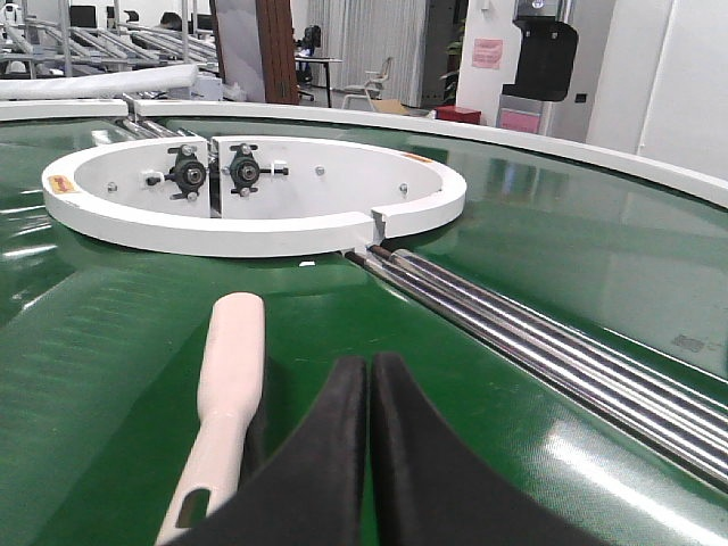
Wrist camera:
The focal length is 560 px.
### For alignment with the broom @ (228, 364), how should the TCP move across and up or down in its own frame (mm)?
84 mm left and 119 mm down

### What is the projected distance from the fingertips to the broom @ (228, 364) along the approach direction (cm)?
Roughly 20.1 cm

